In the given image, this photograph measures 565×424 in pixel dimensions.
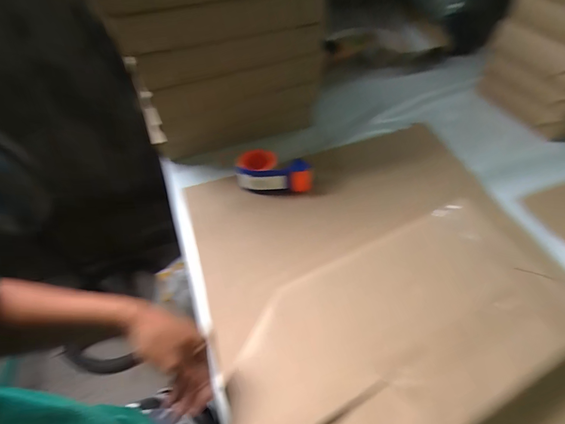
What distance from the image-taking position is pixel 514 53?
85.9cm

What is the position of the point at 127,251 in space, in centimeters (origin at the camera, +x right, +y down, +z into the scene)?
(-68.3, 17.5, 136.6)

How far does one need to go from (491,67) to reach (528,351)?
82.8 cm

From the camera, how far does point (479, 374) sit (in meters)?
0.385

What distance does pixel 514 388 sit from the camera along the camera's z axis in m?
0.378

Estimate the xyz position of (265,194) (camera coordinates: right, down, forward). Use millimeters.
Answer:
(-36, -37, 667)

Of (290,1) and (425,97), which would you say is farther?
(425,97)

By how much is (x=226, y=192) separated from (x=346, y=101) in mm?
416

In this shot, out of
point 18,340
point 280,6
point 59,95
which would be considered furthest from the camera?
point 59,95

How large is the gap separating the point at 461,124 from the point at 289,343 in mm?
694

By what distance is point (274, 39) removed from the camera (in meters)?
0.640

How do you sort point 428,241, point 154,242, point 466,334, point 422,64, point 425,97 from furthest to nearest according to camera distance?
point 154,242, point 422,64, point 425,97, point 428,241, point 466,334

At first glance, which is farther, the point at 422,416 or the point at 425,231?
the point at 425,231

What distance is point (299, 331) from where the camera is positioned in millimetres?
426

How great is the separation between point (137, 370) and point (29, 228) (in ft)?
2.208

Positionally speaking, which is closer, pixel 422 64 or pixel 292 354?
pixel 292 354

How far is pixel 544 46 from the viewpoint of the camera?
2.721ft

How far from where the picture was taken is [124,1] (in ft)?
1.481

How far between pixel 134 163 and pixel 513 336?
1291 mm

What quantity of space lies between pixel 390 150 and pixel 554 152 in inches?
14.95

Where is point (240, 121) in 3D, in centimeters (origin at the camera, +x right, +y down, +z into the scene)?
(-10.3, -22.2, 76.0)

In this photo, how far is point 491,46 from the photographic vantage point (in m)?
0.861

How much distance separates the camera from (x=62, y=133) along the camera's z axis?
1.202m
